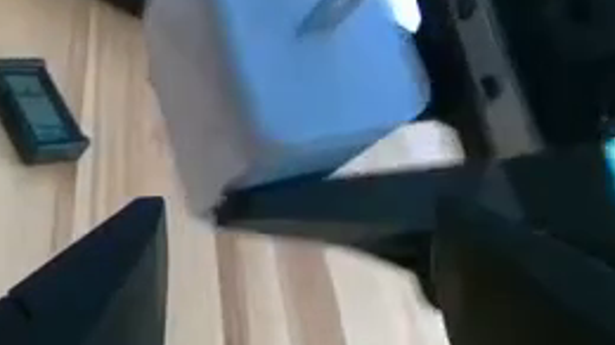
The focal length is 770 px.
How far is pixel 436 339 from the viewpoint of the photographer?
0.53 m

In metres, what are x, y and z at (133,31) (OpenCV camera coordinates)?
(-0.122, -0.099, 0.523)

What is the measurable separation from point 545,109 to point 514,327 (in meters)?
0.10

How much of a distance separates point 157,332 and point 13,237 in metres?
0.28

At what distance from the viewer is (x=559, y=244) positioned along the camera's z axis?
0.09m

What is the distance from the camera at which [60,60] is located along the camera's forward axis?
45.3 centimetres

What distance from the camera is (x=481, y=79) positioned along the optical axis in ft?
0.60

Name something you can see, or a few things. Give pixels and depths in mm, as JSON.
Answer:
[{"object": "charger", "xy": [287, 22], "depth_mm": 116}]

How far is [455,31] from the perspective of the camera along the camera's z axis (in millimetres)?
188

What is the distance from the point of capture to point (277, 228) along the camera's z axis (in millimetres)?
135

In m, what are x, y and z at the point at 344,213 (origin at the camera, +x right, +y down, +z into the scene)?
(0.006, 0.007, 0.139)

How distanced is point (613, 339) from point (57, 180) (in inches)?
14.15

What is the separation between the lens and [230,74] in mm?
116

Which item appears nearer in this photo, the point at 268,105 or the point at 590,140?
the point at 268,105

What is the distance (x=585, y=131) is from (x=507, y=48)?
25 mm

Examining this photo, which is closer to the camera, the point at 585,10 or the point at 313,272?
the point at 585,10

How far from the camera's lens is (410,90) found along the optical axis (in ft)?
0.39

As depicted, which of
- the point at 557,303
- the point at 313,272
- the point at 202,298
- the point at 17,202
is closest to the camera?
the point at 557,303
